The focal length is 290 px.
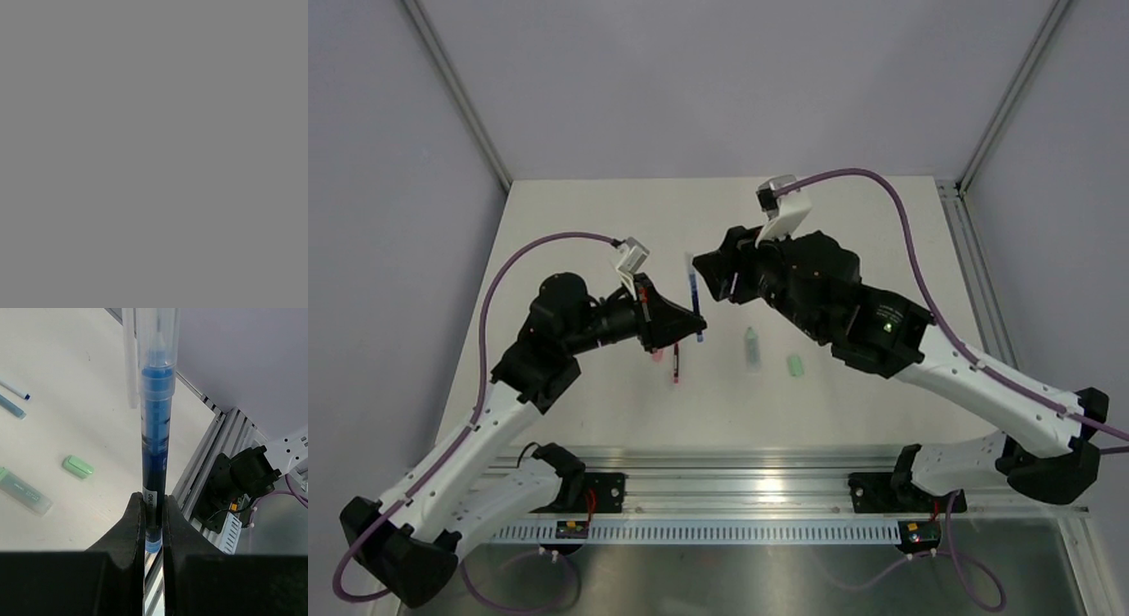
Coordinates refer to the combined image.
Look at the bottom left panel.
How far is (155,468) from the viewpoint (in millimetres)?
109

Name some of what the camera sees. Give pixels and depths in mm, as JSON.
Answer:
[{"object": "blue pen", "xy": [154, 426], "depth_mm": 95}, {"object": "short green cap", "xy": [77, 466], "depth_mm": 450}, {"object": "pale green tube", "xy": [17, 490], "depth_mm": 391}, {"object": "white pen", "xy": [0, 380], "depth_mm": 456}]

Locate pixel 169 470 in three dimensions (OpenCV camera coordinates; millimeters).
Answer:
(31, 18, 576)

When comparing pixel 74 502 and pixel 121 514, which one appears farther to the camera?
pixel 121 514

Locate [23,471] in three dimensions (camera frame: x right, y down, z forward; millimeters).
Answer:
(-186, 14, 417)

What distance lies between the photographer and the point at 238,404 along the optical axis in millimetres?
821

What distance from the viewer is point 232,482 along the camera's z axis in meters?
0.559

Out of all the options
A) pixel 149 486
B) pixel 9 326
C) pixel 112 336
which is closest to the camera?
pixel 149 486

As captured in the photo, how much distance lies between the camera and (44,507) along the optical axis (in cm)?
40.7

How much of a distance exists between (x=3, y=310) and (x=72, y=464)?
1.067ft

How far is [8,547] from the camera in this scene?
363 mm

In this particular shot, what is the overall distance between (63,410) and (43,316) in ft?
0.733

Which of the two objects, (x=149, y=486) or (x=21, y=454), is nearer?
(x=149, y=486)

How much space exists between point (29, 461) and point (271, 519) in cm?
54.3

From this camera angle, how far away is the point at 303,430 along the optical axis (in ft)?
1.513

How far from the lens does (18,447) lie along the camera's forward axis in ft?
1.410

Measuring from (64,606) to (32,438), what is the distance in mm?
453

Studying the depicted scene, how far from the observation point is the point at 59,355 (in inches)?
21.86
